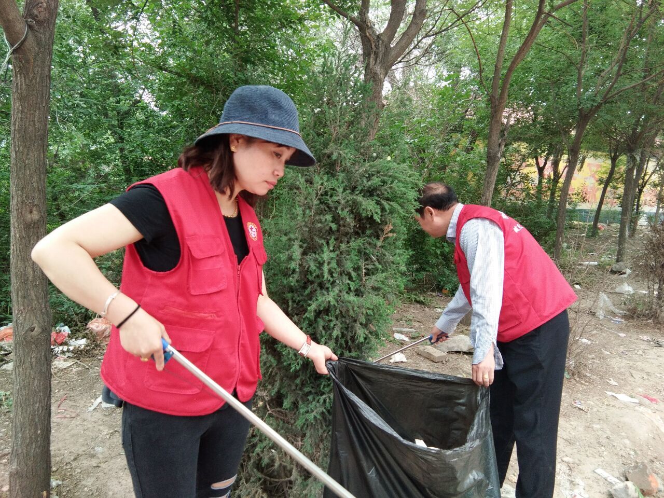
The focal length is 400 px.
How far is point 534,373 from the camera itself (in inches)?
82.9

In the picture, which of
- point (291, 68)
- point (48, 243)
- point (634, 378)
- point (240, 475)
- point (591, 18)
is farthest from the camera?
point (591, 18)

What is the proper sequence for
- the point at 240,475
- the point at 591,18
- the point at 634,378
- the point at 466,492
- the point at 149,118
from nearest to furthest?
the point at 466,492 < the point at 240,475 < the point at 634,378 < the point at 149,118 < the point at 591,18

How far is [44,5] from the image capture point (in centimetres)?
185

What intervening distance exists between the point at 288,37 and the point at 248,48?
78cm

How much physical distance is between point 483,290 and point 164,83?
3.28m

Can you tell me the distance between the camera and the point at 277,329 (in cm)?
168

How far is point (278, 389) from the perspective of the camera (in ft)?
7.86

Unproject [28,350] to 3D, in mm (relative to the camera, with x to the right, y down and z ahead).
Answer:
(-1532, 515, 2041)

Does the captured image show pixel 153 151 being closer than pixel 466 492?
No

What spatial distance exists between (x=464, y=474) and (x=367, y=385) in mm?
576

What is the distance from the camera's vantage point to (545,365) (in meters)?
2.08

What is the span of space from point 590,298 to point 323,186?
721cm

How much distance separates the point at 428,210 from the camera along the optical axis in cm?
233

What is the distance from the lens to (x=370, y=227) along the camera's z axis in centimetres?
234

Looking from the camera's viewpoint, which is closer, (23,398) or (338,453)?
(338,453)

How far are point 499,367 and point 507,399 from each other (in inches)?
15.9

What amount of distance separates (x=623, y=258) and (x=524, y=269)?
945cm

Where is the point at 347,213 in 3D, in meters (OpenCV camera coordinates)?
(0.09, -0.20, 2.24)

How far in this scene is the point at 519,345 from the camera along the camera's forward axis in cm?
214

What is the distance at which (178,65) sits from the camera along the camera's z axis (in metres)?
3.45

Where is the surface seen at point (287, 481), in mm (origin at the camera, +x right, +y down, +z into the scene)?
(-275, 1439, 2504)

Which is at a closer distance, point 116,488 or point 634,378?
point 116,488
